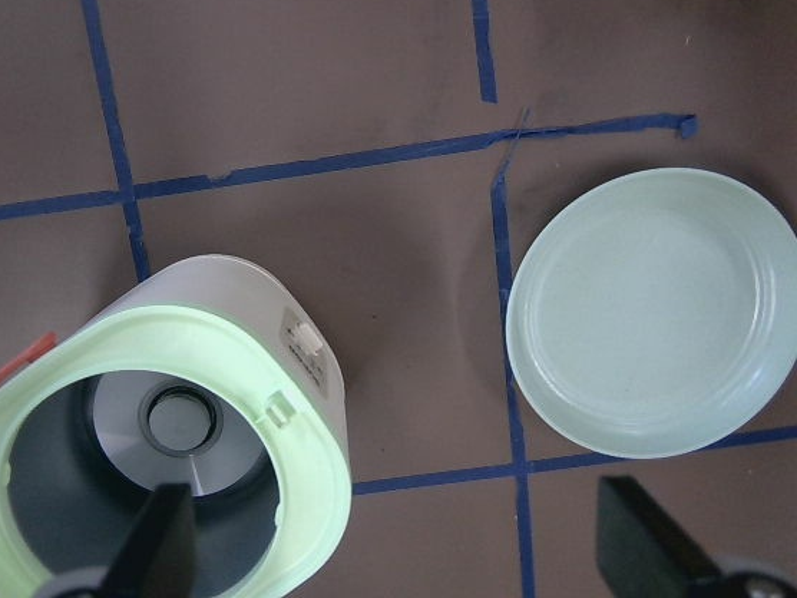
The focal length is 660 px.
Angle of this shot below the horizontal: 73 deg
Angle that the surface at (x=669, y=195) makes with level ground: 21 deg
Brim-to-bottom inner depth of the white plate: 1.4 centimeters
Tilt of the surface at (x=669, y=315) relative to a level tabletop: 1 deg
